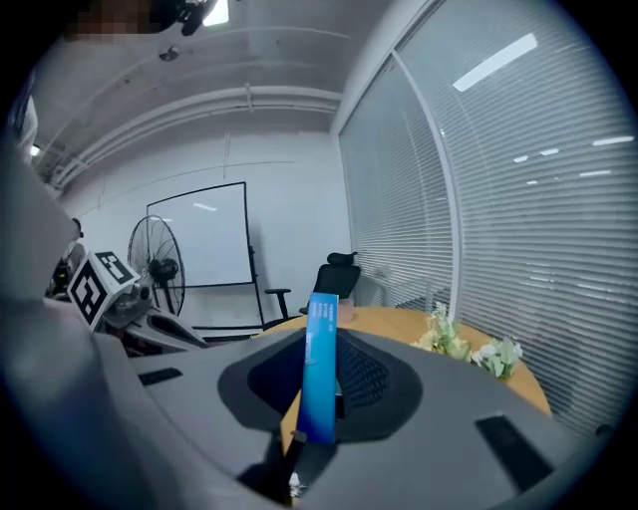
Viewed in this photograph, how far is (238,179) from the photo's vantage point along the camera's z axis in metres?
1.49

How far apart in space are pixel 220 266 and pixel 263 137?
1.58 meters

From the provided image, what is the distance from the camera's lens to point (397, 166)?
796 millimetres

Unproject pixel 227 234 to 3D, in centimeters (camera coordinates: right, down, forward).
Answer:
(-81.1, -17.3, 116.2)

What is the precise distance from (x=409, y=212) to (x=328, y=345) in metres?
0.90

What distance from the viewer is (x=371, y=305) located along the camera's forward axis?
4.199 ft

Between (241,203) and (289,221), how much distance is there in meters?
0.56

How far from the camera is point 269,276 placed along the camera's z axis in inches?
63.96

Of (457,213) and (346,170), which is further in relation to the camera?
(346,170)

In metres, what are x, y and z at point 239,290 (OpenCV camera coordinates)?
(-0.938, 0.409, 1.562)

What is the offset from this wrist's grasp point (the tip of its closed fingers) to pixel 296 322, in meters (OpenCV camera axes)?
(-0.118, 0.282, 0.591)

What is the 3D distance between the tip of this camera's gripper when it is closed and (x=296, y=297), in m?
1.66

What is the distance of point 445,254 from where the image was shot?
0.58m

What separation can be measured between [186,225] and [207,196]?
0.34 meters

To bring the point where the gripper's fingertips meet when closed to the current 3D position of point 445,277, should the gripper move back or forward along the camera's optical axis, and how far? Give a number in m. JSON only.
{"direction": "forward", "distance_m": 0.482}

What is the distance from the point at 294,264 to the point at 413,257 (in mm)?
1196

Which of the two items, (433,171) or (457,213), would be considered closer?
(457,213)

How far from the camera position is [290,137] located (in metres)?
1.55

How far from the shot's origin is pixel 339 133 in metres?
1.42

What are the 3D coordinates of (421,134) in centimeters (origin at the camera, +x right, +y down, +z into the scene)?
(51.7, -62.4, 56.8)

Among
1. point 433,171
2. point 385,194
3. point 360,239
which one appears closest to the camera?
point 433,171

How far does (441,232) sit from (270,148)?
189.4 cm

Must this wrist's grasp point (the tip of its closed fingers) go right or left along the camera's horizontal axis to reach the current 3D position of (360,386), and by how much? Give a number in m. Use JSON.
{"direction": "right", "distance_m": 0.029}

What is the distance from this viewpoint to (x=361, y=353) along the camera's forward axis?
0.08 m

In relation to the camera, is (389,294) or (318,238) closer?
(389,294)

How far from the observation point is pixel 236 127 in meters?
1.42

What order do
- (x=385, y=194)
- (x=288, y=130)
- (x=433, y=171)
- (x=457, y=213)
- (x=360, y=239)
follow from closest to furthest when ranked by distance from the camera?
(x=457, y=213)
(x=433, y=171)
(x=385, y=194)
(x=360, y=239)
(x=288, y=130)
